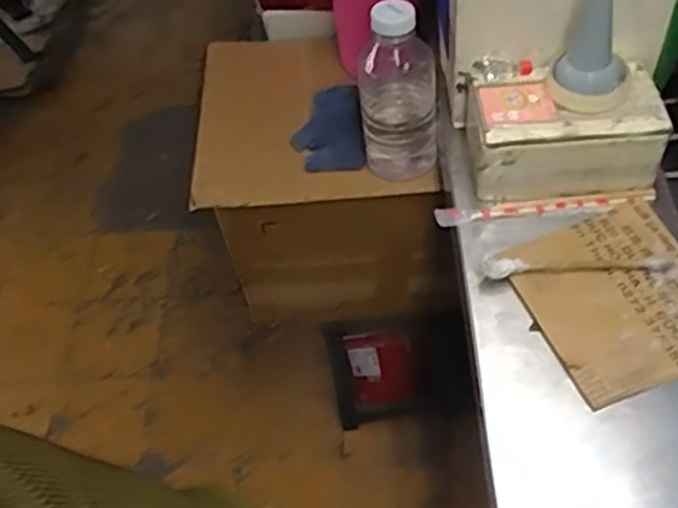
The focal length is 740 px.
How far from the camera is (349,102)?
1025 mm

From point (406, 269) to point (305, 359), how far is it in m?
0.53

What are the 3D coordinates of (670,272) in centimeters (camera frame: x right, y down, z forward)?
(33.4, 1.9, 73.3)

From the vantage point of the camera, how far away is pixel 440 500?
147.5 centimetres

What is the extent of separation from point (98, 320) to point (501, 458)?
4.477ft

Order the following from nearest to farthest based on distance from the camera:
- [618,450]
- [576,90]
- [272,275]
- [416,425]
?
1. [618,450]
2. [576,90]
3. [272,275]
4. [416,425]

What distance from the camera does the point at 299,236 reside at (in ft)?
3.40

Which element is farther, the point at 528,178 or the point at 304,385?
the point at 304,385

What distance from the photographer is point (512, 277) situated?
74.2cm

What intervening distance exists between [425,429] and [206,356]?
1.795 feet

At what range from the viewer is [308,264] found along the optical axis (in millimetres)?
1088

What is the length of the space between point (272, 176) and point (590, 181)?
410 mm

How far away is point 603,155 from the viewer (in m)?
0.78

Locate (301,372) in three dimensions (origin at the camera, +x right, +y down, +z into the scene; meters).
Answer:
(-0.079, 0.252, 1.582)

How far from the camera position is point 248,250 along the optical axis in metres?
1.06

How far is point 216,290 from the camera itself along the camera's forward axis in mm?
1834

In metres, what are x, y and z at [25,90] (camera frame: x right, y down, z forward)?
(-0.969, -0.506, 2.353)

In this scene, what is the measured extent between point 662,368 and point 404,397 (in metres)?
0.84

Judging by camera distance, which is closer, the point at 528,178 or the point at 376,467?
the point at 528,178

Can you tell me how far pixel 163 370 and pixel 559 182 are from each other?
46.56 inches

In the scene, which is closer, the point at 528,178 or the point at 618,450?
the point at 618,450

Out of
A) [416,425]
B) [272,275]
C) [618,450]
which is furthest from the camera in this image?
[416,425]

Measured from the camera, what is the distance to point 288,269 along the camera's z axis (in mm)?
1096
